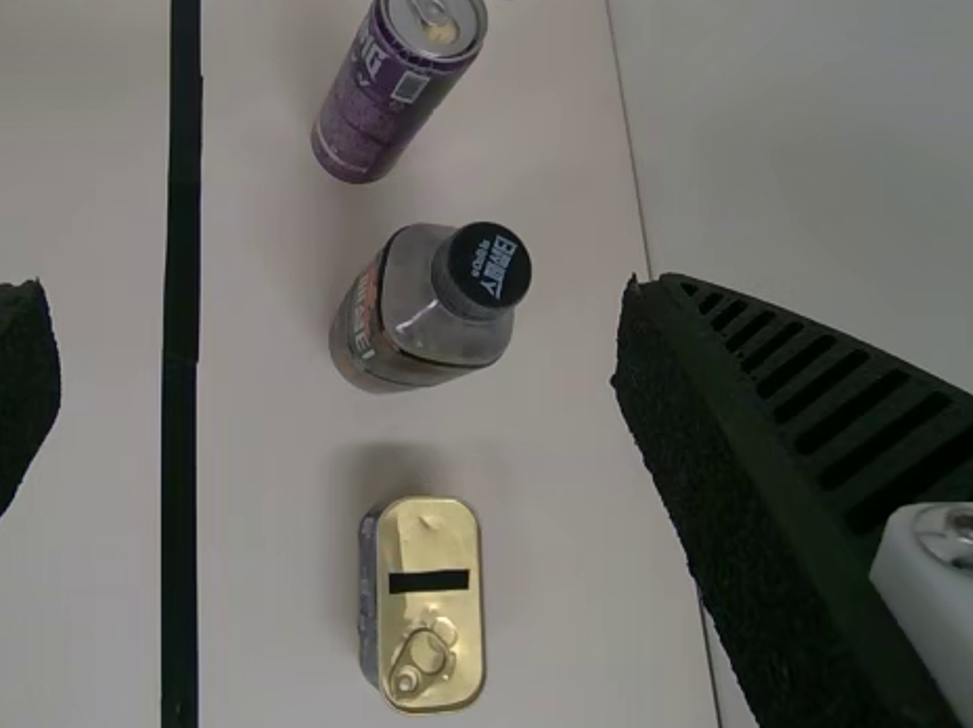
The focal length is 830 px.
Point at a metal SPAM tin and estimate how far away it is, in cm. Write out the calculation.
Location: (440, 553)
Endpoints: (360, 604), (482, 604)
Apparent size = 482 − 360 = 122 px
Real size ≈ 6.2 cm
Depth = focal length × real size ÷ apparent size = 830 × 6.2 ÷ 122 = 42.2 cm
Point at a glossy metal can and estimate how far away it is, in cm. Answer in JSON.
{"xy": [392, 93], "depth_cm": 41.2}
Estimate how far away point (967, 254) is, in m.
0.360
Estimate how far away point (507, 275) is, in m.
0.344
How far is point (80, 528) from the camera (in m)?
0.413
